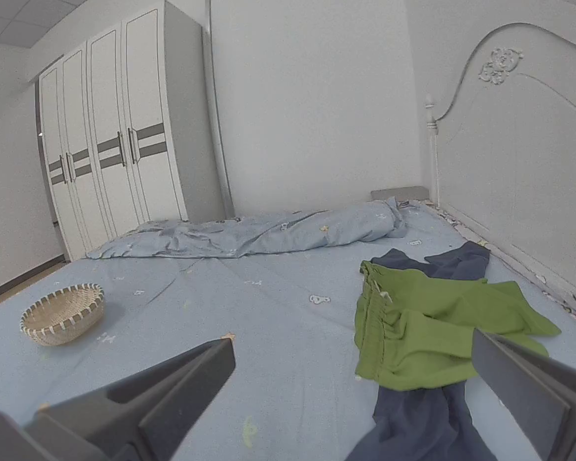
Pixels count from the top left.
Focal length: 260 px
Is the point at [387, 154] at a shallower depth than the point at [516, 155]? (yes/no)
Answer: no
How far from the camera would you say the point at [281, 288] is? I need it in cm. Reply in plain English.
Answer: The point at [281, 288] is at a depth of 70.4 cm.
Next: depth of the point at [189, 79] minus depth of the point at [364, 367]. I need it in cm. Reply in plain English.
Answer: The additional distance from the camera to the point at [189, 79], beyond the point at [364, 367], is 137.5 cm.
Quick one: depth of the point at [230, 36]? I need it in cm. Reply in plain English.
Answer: The distance from the camera to the point at [230, 36] comes out to 172.7 cm.
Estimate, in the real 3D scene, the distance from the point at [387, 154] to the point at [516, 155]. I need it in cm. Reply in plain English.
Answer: Measured point to point, the point at [387, 154] and the point at [516, 155] are 133.2 cm apart.
